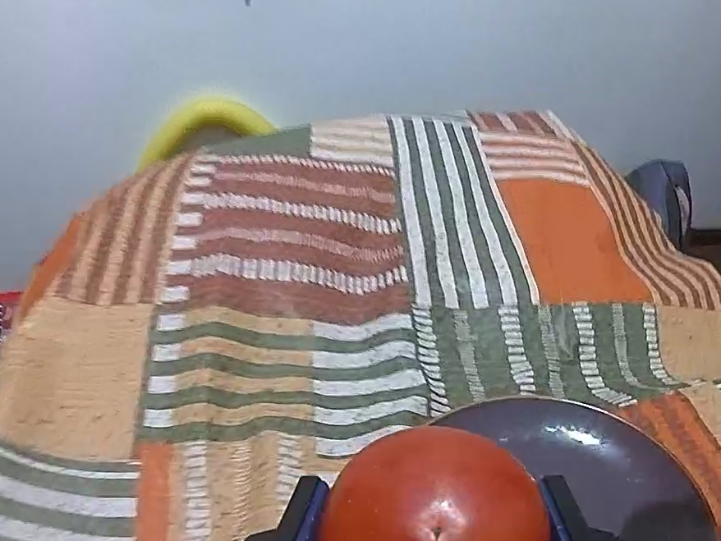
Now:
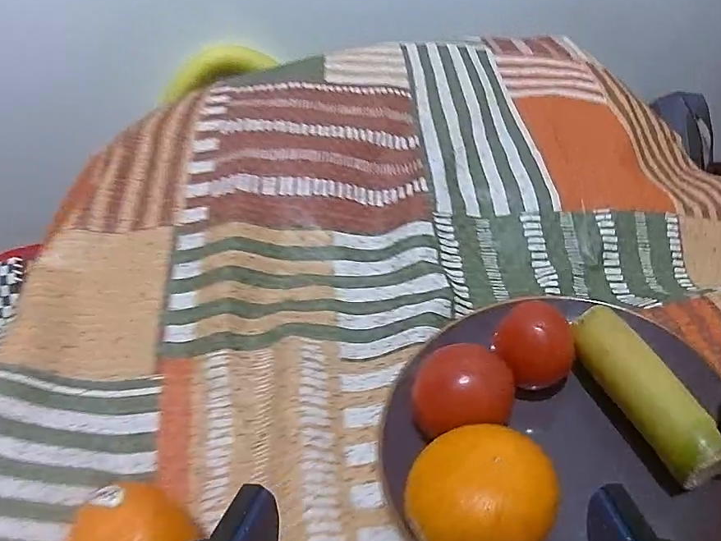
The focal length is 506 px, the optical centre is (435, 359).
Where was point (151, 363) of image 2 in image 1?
[130, 446]
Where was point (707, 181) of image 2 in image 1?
[685, 266]
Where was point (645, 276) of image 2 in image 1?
[620, 369]
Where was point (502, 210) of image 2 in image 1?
[480, 302]
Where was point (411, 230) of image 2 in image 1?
[389, 322]
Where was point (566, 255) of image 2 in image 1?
[542, 350]
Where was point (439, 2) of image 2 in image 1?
[427, 65]
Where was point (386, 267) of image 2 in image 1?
[364, 360]
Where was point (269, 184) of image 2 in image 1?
[250, 267]
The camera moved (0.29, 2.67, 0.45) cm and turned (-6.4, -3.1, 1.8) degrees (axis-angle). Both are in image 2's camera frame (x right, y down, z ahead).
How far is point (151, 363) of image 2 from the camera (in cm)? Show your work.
In image 1: (130, 446)
Lens distortion: too large to triangulate
Depth by eye: about 27.8 cm
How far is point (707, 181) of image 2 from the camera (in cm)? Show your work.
In image 1: (685, 266)
Lens distortion: too large to triangulate
Depth by eye: about 45.9 cm
